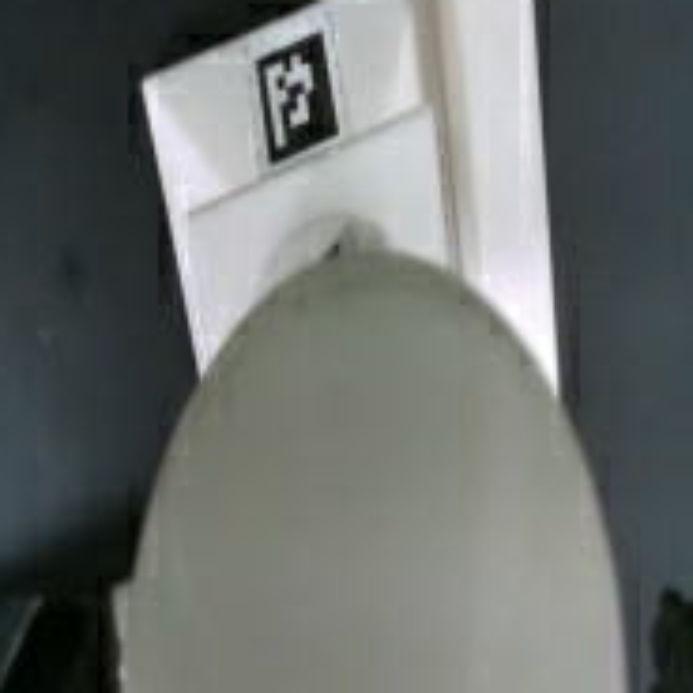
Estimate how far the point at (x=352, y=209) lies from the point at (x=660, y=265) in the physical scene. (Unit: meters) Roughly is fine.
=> The distance is about 0.14 meters.
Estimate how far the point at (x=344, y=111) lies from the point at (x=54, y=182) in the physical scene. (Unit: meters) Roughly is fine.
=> The distance is about 0.09 meters.
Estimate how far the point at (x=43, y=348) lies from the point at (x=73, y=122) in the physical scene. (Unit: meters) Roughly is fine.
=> The distance is about 0.04 meters.
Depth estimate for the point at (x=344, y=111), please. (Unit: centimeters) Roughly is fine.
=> The point at (x=344, y=111) sits about 17 centimeters away.
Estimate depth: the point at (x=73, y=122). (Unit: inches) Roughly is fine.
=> The point at (x=73, y=122) sits about 7 inches away.
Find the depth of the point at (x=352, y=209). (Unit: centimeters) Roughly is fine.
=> About 13 centimeters.
